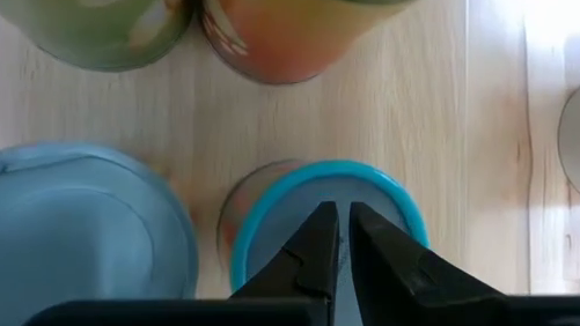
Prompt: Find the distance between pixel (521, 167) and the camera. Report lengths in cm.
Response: about 25.3 centimetres

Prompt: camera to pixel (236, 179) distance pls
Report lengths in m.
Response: about 0.160 metres

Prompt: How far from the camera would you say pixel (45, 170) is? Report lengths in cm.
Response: about 9.7 centimetres

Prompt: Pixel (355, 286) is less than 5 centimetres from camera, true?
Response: no

